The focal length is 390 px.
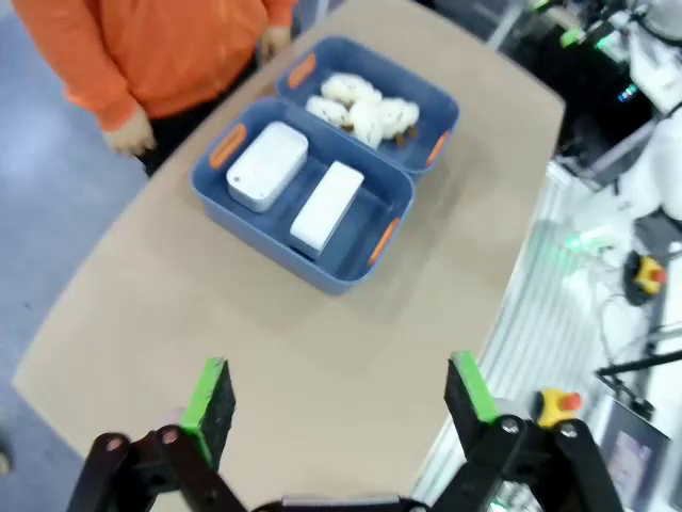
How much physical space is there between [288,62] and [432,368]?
2.042 feet

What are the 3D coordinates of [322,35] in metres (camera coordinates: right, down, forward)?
(-0.040, -0.489, 0.740)

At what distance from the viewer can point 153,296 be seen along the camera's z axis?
0.518 metres

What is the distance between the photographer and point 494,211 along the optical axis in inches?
26.65

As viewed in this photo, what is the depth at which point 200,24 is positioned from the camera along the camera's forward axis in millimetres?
514

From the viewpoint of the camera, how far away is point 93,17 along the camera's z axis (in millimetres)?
388

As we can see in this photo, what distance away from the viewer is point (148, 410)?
46.8 centimetres

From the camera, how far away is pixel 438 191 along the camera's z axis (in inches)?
26.17

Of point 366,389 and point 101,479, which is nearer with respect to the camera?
point 101,479

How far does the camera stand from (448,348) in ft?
1.898

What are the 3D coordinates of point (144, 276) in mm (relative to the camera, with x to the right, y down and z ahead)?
(-291, 22, 524)

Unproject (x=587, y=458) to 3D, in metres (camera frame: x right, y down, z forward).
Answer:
(0.064, 0.051, 0.076)

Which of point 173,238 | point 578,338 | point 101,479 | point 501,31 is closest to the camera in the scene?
point 101,479

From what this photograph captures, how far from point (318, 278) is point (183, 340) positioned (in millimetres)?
211

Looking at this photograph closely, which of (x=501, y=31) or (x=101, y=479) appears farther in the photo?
(x=501, y=31)

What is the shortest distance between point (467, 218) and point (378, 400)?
0.349 m

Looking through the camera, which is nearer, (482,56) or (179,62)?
(179,62)

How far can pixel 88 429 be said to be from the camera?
0.438 m

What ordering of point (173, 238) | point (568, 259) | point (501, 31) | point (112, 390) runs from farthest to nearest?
point (501, 31), point (568, 259), point (173, 238), point (112, 390)

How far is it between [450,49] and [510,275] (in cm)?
56.0

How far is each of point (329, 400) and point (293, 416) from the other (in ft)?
0.184

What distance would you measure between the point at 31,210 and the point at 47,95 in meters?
0.712

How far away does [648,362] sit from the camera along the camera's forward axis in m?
0.595
